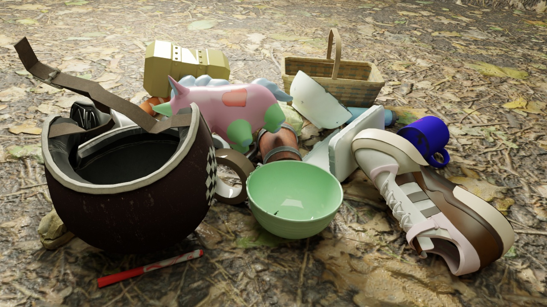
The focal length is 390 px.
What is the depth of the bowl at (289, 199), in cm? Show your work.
Edges: (247, 194), (343, 195)
Real size: about 15.2 cm
Size in pixels = sqrt((343 - 247)^2 + (195 - 194)^2) = 96 px
Distance = focal length * real size / size in pixels = 390 * 15.2 / 96 = 61.8 cm
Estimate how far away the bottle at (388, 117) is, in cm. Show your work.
Edges: (352, 115), (398, 118)
Real size: about 11.1 cm
Size in pixels = sqrt((398 - 352)^2 + (118 - 115)^2) = 46 px
Distance = focal length * real size / size in pixels = 390 * 11.1 / 46 = 94.1 cm
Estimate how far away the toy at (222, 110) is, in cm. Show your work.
Edges: (167, 76), (278, 130)
Real size: about 22.0 cm
Size in pixels = sqrt((278 - 167)^2 + (130 - 76)^2) = 123 px
Distance = focal length * real size / size in pixels = 390 * 22.0 / 123 = 69.8 cm
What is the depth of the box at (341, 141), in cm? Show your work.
Edges: (322, 168), (383, 107)
Real size: about 17.3 cm
Size in pixels = sqrt((383 - 322)^2 + (168 - 107)^2) = 86 px
Distance = focal length * real size / size in pixels = 390 * 17.3 / 86 = 78.5 cm
